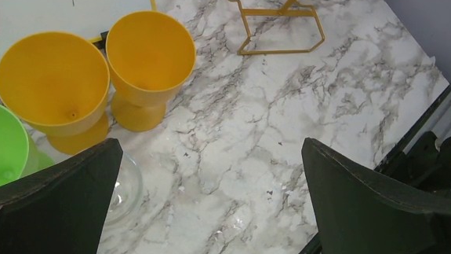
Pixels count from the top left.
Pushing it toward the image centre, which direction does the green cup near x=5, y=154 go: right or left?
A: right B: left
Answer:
A
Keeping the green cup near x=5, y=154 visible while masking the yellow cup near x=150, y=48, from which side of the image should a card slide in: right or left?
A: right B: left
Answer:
A
